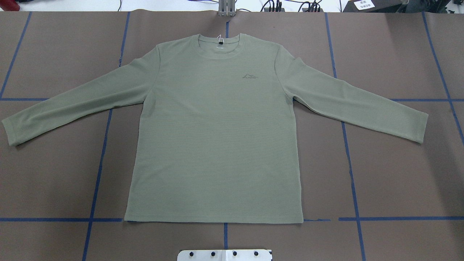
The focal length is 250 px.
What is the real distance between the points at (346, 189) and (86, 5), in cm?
135.6
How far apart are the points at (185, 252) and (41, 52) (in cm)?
91.0
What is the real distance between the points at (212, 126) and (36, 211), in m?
0.589
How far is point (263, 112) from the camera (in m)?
0.886
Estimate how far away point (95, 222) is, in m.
0.752
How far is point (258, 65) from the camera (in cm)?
94.8
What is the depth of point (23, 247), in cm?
71.9
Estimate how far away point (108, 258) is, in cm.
71.4
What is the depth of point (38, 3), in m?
1.189
